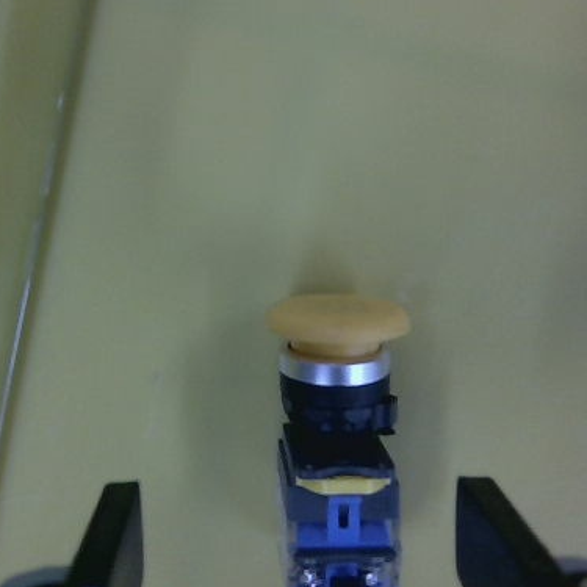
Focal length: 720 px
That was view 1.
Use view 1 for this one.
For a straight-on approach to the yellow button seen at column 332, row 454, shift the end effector 1.0 cm to the right and 0.6 cm up.
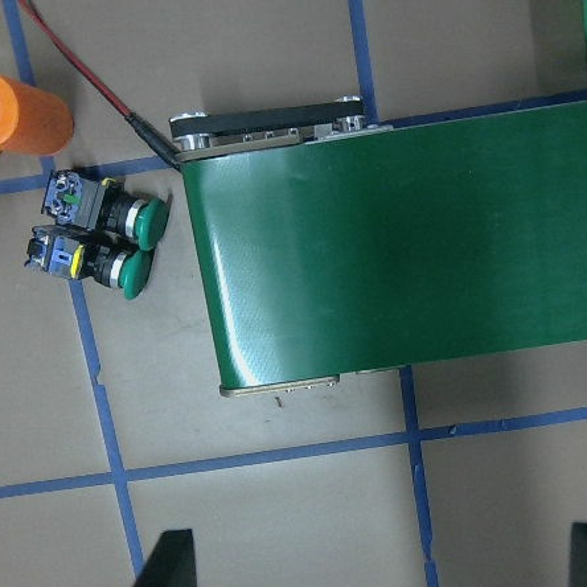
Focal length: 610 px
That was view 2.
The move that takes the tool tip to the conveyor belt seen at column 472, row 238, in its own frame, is 7.8 cm to the right, 8.4 cm up and 23.8 cm forward.
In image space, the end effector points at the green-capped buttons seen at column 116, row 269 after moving up.
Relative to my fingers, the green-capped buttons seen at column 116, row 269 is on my left.
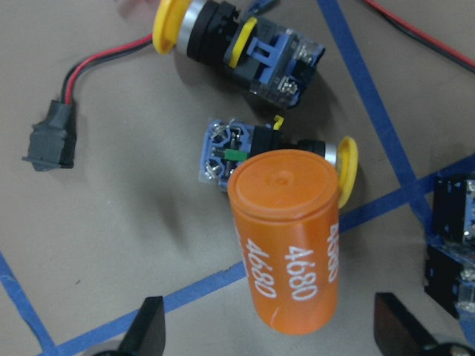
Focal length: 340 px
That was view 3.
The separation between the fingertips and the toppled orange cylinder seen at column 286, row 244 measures 4.2 cm.
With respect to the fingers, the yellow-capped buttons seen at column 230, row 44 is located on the left.
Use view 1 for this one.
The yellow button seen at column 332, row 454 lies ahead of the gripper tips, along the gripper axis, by 2.2 cm.
